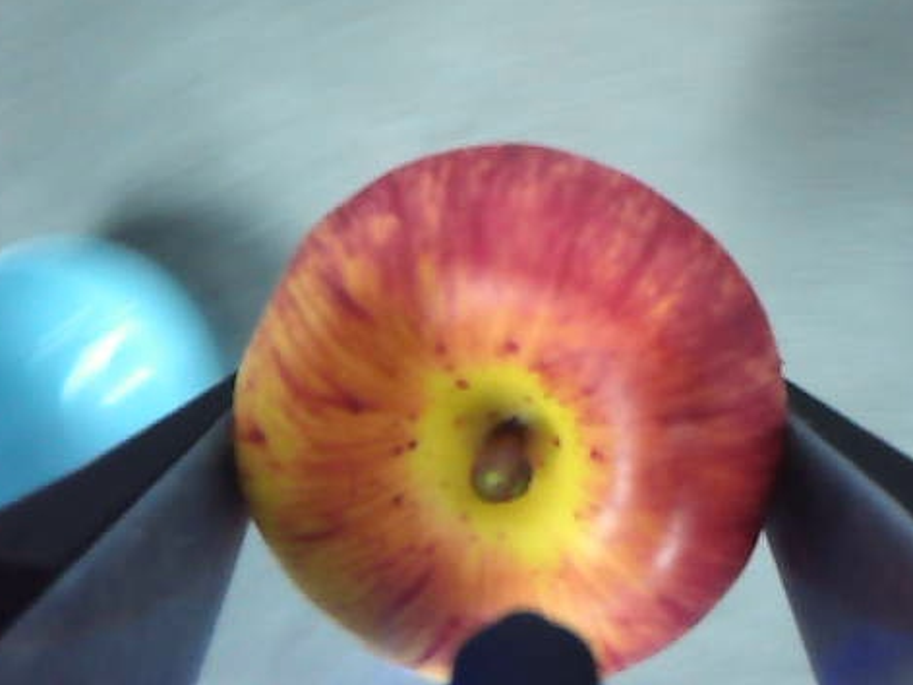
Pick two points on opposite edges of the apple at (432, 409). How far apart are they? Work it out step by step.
Physical span ≈ 6.6 cm
Edge pixels: (237, 412), (782, 406)
Span in the image = √((782 − 237)² + (412 − 406)²) = 545 px
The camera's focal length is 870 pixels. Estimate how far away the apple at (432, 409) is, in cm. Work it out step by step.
Depth = focal length × physical span ÷ span in the image = 870 × 6.6 ÷ 545 = 10.5 cm
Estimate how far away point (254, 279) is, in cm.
36.1
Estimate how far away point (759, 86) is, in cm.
32.9
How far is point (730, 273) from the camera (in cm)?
10.3
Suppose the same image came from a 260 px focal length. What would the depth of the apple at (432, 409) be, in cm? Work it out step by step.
Depth = focal length × physical span ÷ span in the image = 260 × 6.6 ÷ 545 = 3.1 cm
